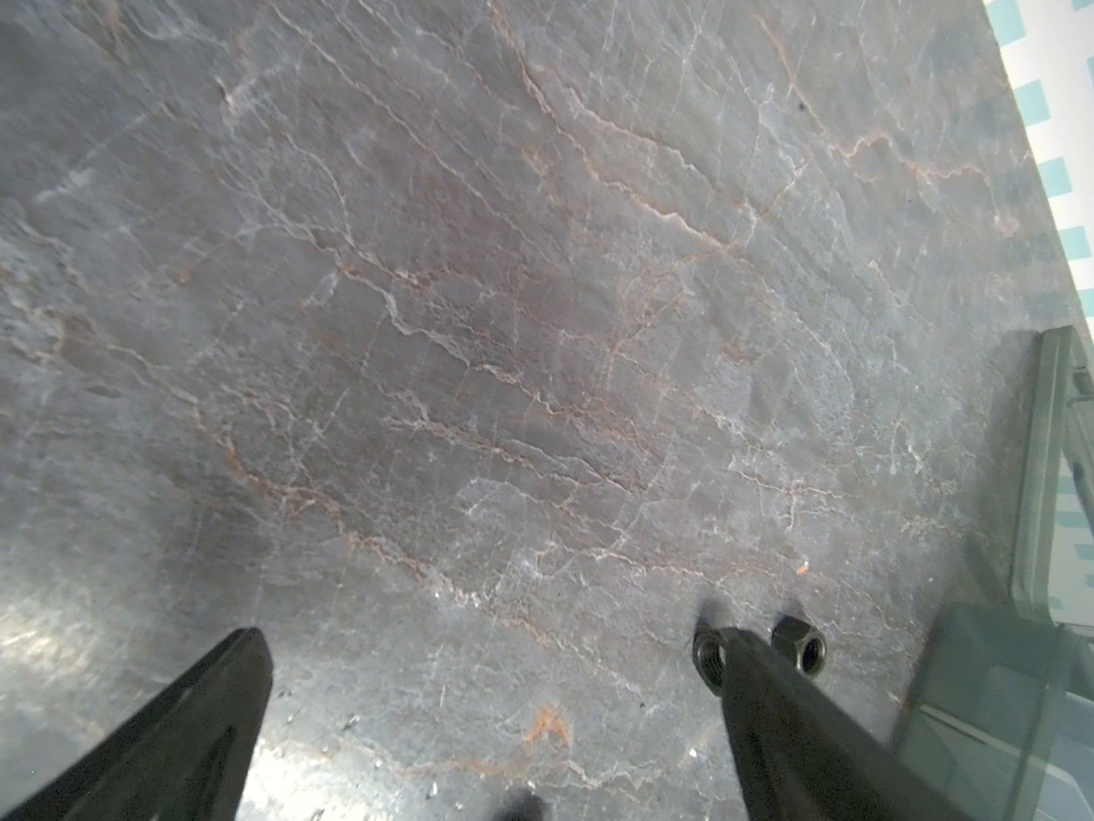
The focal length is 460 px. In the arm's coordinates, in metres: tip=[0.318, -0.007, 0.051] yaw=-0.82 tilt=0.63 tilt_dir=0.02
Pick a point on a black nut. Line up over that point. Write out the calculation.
Black nut: pixel (798, 642)
Spot straight below the gripper: (419, 583)
Offset right in the image ≈ 0.160 m
Offset up in the image ≈ -0.047 m
Image right, in the arm's axes = (cos(yaw), sin(yaw)) = (cos(-0.82), sin(-0.82)) = (0.682, -0.731)
Image up, in the arm's axes = (-sin(yaw), cos(yaw)) = (0.731, 0.682)
Move = offset right * image right + offset up * image up = 0.160 * (0.682, -0.731) + (-0.047) * (0.731, 0.682) = (0.075, -0.149) m
New position = tip + move = (0.318, -0.007) + (0.075, -0.149) = (0.393, -0.156) m
Distance to move = sqrt(0.075^2 + (-0.149)^2) = 0.167 m
Lined up before moving (within 0.02 m)? 0.167 >= 0.02, so no
